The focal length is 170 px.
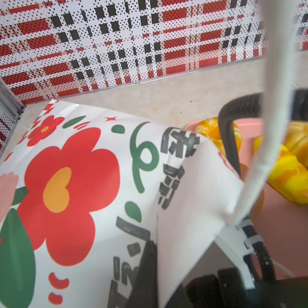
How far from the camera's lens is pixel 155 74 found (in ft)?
1.924

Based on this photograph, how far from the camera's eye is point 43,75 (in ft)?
1.690

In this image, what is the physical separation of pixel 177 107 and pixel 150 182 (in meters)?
0.356

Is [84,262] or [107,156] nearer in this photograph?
[84,262]

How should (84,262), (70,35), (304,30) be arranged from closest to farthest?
(84,262) < (70,35) < (304,30)

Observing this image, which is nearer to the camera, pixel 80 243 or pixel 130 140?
pixel 80 243

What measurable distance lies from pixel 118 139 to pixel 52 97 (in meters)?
0.550

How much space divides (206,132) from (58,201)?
261 mm

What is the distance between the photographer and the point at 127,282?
0.315ft

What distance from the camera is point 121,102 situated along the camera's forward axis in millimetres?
480

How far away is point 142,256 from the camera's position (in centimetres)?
8.1

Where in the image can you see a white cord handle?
[277, 80]

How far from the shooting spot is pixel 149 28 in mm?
483

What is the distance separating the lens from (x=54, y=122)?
190 millimetres

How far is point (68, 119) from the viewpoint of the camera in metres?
0.187

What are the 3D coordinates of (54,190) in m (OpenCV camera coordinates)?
(-0.075, 0.025, 0.132)

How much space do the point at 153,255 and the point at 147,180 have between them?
43 millimetres

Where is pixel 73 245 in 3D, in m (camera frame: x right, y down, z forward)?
(-0.051, 0.054, 0.110)
